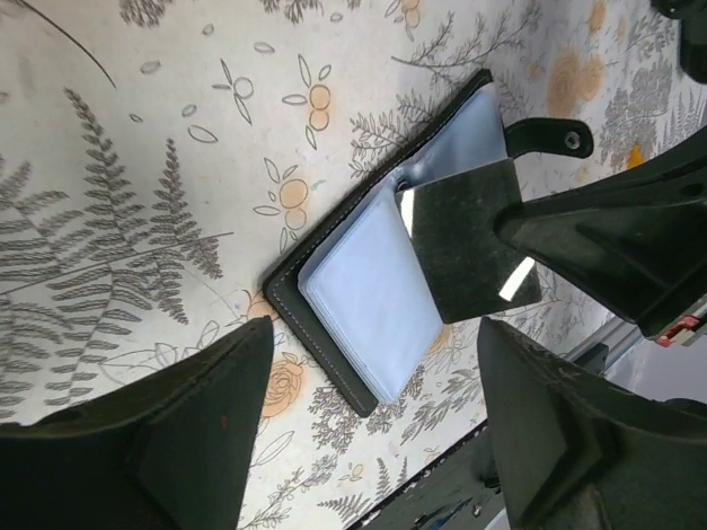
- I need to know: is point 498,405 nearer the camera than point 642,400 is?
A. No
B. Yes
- A.
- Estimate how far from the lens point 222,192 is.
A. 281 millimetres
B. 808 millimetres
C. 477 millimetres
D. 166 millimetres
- D.
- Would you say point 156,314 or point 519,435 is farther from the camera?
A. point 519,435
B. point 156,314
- B.
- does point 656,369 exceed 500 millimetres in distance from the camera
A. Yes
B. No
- A.
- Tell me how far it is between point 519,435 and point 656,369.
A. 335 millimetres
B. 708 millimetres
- B.
